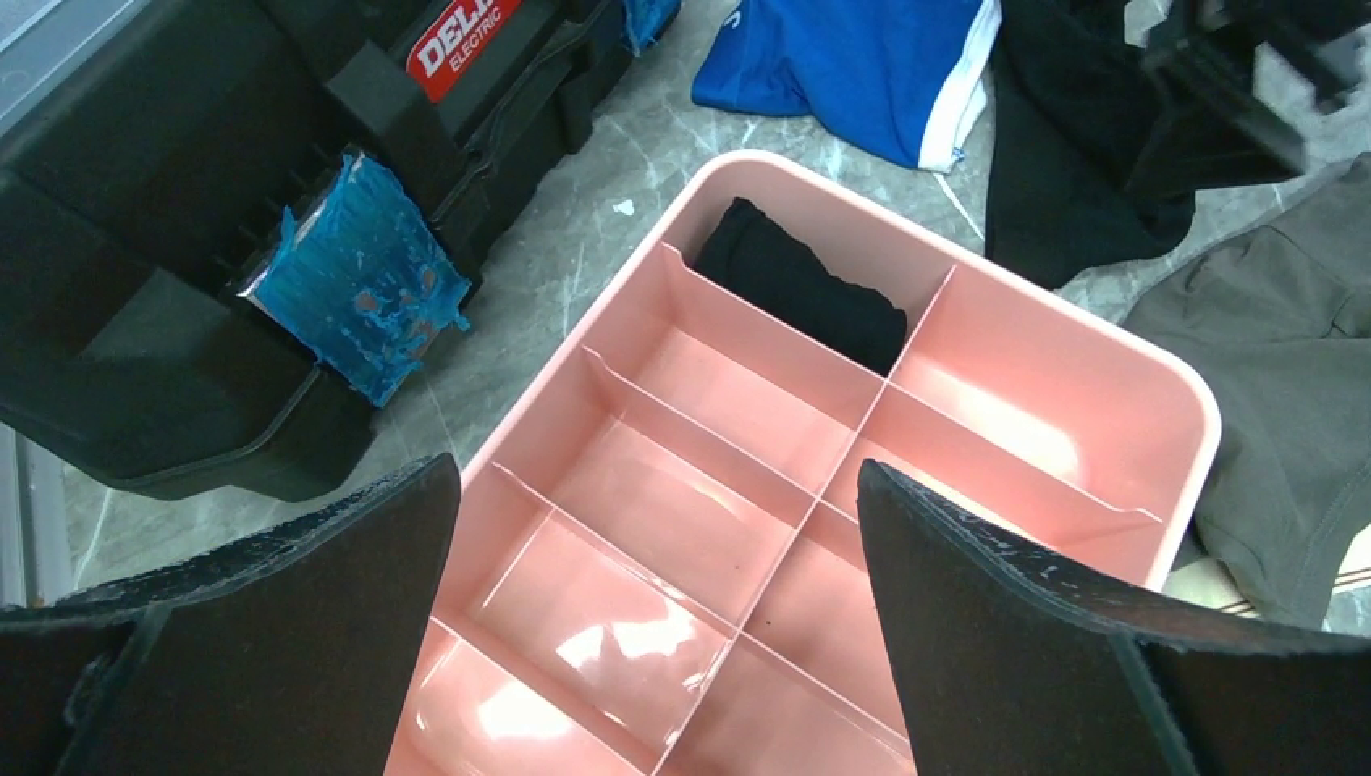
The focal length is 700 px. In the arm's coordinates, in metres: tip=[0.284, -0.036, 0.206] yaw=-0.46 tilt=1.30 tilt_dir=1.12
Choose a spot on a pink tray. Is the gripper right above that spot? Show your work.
Pink tray: at (653, 642)
Going straight down, the gripper lands at: (680, 594)
Offset right in the image ≈ -0.012 m
Offset up in the image ≈ -0.021 m
Image right, in the arm's axes = (cos(yaw), sin(yaw)) = (cos(-0.46), sin(-0.46)) = (0.896, -0.444)
Image up, in the arm's axes = (-sin(yaw), cos(yaw)) = (0.444, 0.896)
Move = offset right × image right + offset up × image up = -0.012 × (0.896, -0.444) + (-0.021) × (0.444, 0.896) = (-0.020, -0.013) m
New position = tip + move = (0.284, -0.036) + (-0.020, -0.013) = (0.264, -0.049) m
Length of the move = √((-0.020)² + (-0.013)²) = 0.024 m
Lined up (within 0.02 m)? 0.024 ≥ 0.02, so no
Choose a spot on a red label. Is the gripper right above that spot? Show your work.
Red label: at (445, 52)
Going straight down, the gripper lands at: (680, 594)
Offset right in the image ≈ -0.088 m
Offset up in the image ≈ 0.180 m
Image right, in the arm's axes = (cos(yaw), sin(yaw)) = (cos(-0.46), sin(-0.46)) = (0.896, -0.444)
Image up, in the arm's axes = (-sin(yaw), cos(yaw)) = (0.444, 0.896)
Move = offset right × image right + offset up × image up = -0.088 × (0.896, -0.444) + 0.180 × (0.444, 0.896) = (0.001, 0.200) m
New position = tip + move = (0.284, -0.036) + (0.001, 0.200) = (0.285, 0.164) m
Length of the move = √(0.001² + 0.200²) = 0.200 m
Lined up (within 0.02 m)? 0.200 ≥ 0.02, so no
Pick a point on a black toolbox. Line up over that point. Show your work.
Black toolbox: at (188, 112)
Going straight down, the gripper lands at: (680, 594)
Offset right in the image ≈ -0.133 m
Offset up in the image ≈ 0.102 m
Image right, in the arm's axes = (cos(yaw), sin(yaw)) = (cos(-0.46), sin(-0.46)) = (0.896, -0.444)
Image up, in the arm's axes = (-sin(yaw), cos(yaw)) = (0.444, 0.896)
Move = offset right × image right + offset up × image up = -0.133 × (0.896, -0.444) + 0.102 × (0.444, 0.896) = (-0.074, 0.150) m
New position = tip + move = (0.284, -0.036) + (-0.074, 0.150) = (0.210, 0.114) m
Length of the move = √((-0.074)² + 0.150²) = 0.167 m
Lined up already (within 0.02 m)? 0.167 ≥ 0.02, so no
